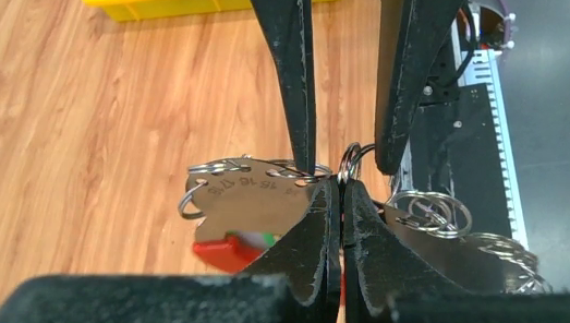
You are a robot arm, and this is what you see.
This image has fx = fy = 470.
Question: Calculate the distance from the surface at [81, 8] to the surface at [86, 19]. Answer in m. Tell me briefly.
Answer: Approximately 0.028 meters.

Question: Calculate the distance from the surface at [555, 243] to the surface at [250, 93]. Answer in m. Tell me briefly.
Answer: Approximately 0.390 meters.

Question: Calculate the distance from the surface at [164, 39] to the surface at [332, 69]. Answer in m. Tell me briefly.
Answer: Approximately 0.255 meters.

Question: Find the depth of the surface at [164, 39]. Answer in m. Tell me briefly.
Answer: I'd say 0.684 meters.

